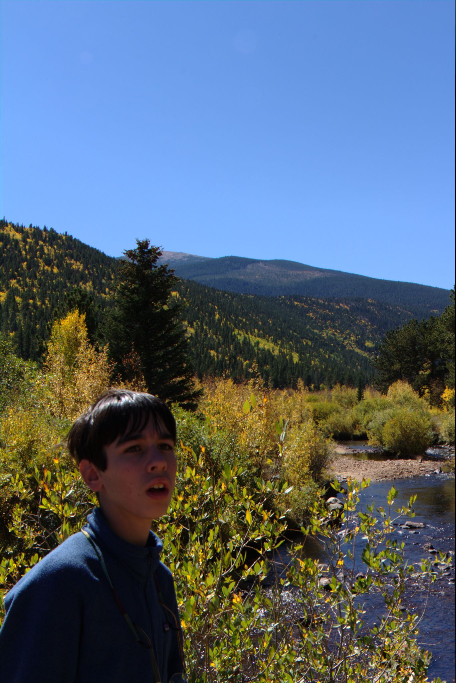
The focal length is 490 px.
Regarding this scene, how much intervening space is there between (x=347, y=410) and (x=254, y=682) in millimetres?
60308

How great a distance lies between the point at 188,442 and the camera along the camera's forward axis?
16594 millimetres

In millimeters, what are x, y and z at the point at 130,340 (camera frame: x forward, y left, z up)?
(30109, 6000, 82)

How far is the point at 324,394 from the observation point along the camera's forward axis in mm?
77562

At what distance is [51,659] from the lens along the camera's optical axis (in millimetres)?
1276

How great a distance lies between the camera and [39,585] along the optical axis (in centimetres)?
132

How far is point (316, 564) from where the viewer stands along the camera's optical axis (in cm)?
349

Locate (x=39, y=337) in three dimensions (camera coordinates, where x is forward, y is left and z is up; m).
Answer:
(69.88, 26.82, 0.52)

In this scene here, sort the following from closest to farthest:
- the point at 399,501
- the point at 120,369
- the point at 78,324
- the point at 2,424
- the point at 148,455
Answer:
the point at 148,455
the point at 2,424
the point at 399,501
the point at 120,369
the point at 78,324

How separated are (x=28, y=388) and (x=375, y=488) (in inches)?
750

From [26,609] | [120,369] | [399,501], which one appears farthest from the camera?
[120,369]

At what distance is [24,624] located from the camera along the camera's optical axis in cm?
130

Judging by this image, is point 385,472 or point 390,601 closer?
point 390,601

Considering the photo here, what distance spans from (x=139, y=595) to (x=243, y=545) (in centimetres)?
144

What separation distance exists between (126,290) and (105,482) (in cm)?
3017

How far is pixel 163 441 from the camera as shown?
171 cm

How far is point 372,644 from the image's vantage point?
10.6 feet

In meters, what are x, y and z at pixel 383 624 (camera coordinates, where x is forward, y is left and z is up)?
(3.33, -1.05, -1.93)

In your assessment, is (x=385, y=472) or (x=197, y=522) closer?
(x=197, y=522)

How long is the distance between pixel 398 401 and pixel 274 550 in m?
52.1

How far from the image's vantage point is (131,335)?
98.6 feet

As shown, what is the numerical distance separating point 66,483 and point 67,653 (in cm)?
269

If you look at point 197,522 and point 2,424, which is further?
point 2,424
